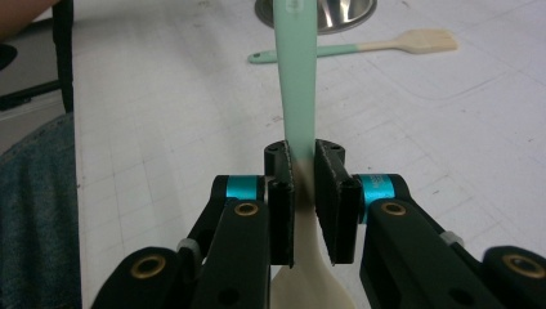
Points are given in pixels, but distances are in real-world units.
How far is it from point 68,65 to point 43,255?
0.744 feet

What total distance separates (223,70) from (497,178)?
24.4 cm

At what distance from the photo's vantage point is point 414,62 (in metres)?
0.264

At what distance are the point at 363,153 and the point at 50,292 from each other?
0.284 m

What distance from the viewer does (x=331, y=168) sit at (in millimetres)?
83

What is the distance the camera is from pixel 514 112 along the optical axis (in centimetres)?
21.8

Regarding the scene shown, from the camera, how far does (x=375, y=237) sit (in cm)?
6.6

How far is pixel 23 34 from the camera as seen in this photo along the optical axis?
1.698 m

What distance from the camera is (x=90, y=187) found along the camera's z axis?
0.210 meters

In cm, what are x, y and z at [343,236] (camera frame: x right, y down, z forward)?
(1.9, 2.3, 7.7)

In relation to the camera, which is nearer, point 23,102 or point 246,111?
point 246,111

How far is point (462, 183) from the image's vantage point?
0.186 meters

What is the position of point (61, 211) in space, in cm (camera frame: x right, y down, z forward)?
(-21.3, 5.8, 28.0)

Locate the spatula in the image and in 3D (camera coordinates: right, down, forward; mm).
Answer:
(296, 77), at (8, -25, 92)

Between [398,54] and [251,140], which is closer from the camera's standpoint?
[251,140]

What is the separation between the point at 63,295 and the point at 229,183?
0.257 m

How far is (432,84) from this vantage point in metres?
0.245

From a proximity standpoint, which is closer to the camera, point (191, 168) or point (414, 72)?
point (191, 168)
